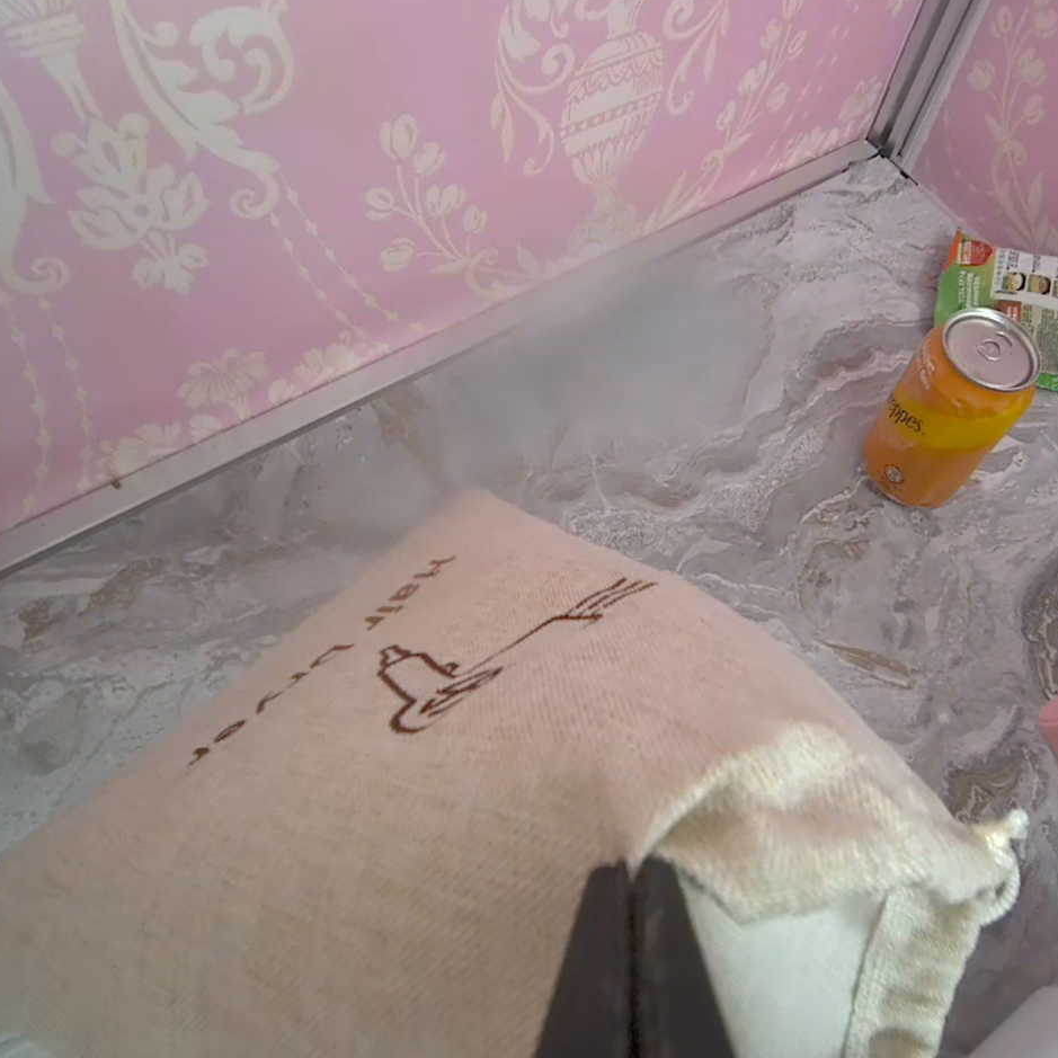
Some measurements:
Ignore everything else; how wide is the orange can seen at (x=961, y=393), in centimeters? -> 6.1 cm
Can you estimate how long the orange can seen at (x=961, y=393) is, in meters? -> 0.117 m
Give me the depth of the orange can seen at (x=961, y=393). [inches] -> 15.8 in
